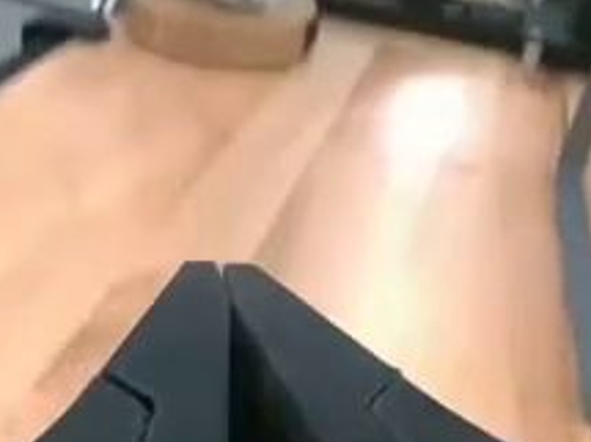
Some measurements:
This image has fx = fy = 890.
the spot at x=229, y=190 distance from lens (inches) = 18
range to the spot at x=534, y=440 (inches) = 14
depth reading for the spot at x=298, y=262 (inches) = 17
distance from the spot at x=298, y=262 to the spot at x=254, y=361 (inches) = 13
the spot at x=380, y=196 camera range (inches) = 19
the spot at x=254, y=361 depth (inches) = 3
